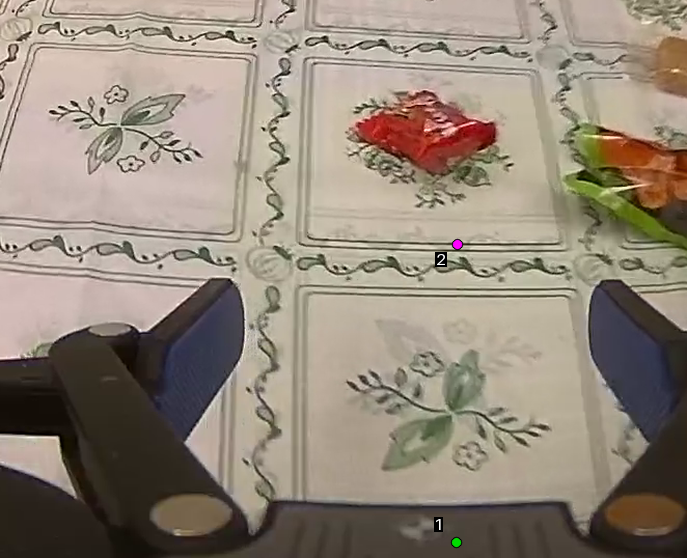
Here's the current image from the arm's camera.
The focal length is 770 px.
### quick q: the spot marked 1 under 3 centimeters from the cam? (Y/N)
N

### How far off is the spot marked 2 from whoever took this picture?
23 centimeters

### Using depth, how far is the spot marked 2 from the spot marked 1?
18 centimeters

